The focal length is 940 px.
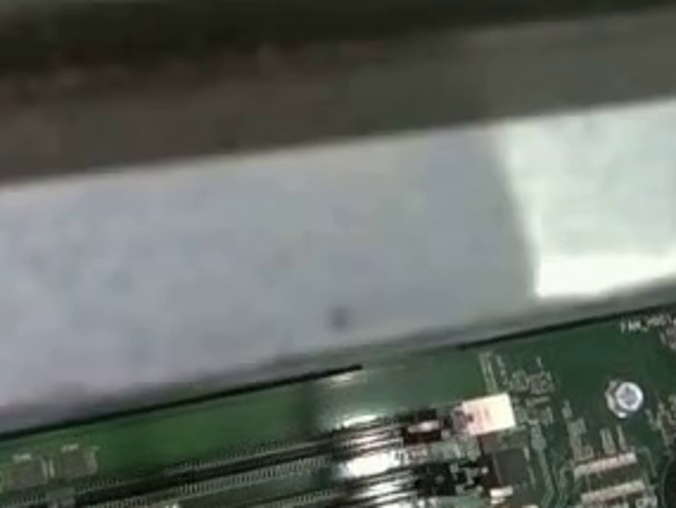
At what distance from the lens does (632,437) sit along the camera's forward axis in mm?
207

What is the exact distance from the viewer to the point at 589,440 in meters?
0.204

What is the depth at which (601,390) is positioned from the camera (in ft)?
0.680

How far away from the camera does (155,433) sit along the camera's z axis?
0.174 m

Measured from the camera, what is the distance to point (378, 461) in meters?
0.185

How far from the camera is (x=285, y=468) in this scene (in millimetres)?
179

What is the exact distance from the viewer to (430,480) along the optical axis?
18.6 cm

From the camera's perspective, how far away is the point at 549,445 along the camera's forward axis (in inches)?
7.88
